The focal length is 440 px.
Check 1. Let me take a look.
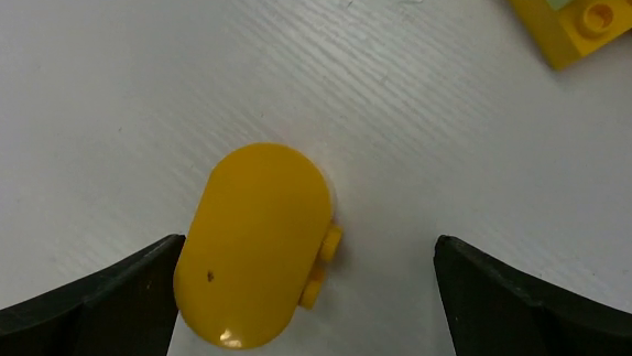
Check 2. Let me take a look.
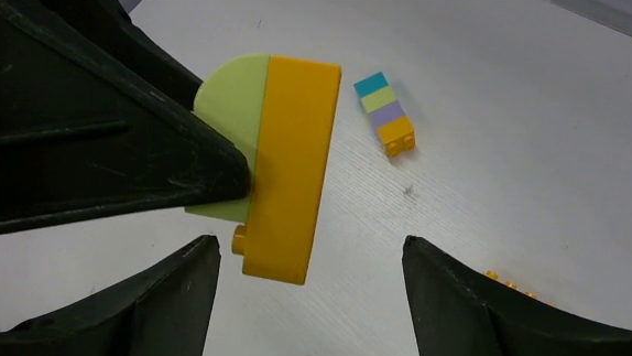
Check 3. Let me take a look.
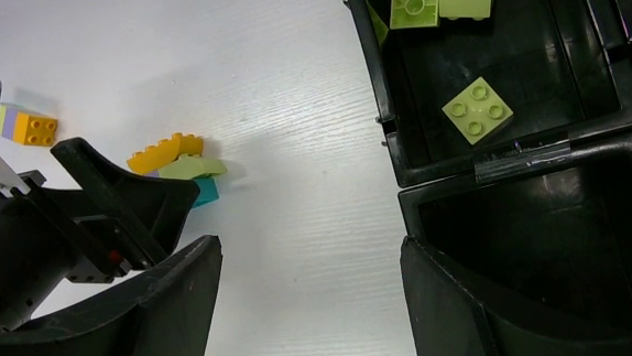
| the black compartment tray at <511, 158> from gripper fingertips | 12.6 cm |
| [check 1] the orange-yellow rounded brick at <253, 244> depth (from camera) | 12.6 cm |
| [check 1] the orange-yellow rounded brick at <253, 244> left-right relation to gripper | left |
